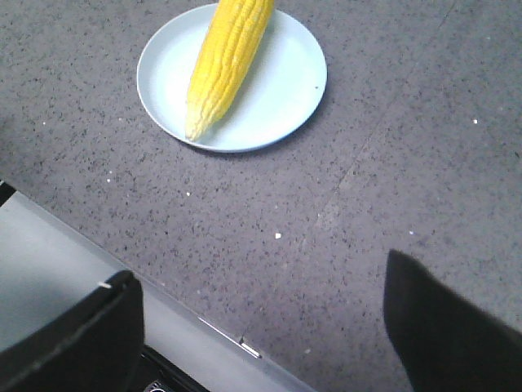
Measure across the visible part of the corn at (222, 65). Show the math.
Physical size ≈ 4.5 cm
Edge pixels: (198, 56), (245, 75)
Apparent size = sqrt((245 - 198)^2 + (75 - 56)^2) = 51 px
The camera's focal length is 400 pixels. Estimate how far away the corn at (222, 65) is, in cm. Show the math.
Depth = focal length * physical size / apparent size = 400 * 4.5 / 51 = 35.3 cm
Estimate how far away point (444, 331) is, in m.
0.084
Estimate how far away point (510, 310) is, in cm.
31.5
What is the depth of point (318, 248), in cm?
33.6
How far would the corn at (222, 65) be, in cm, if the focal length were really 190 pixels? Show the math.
Depth = focal length * physical size / apparent size = 190 * 4.5 / 51 = 16.8 cm
